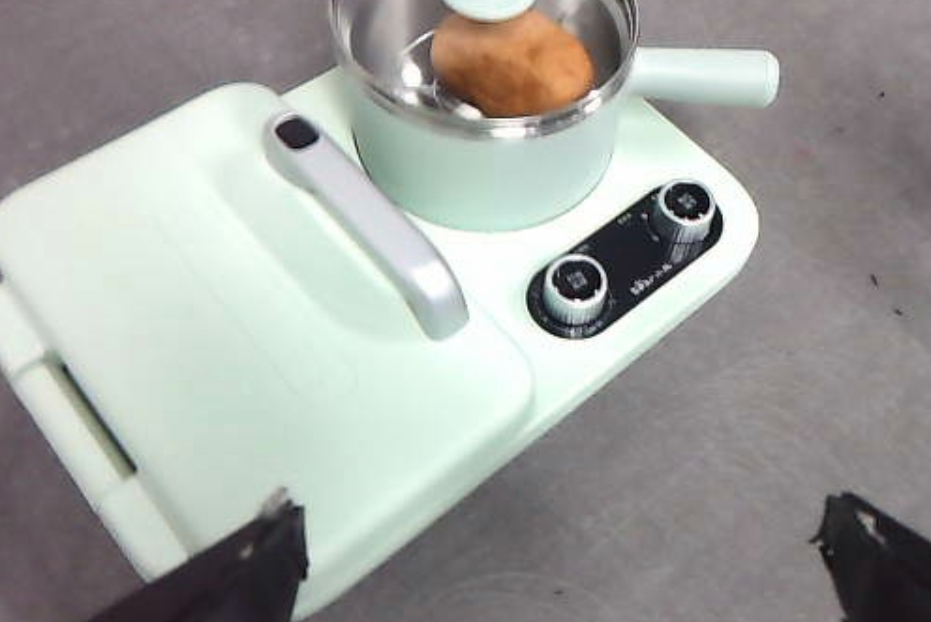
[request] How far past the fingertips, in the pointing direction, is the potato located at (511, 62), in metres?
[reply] 0.344 m.
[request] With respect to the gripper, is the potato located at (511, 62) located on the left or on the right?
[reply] left
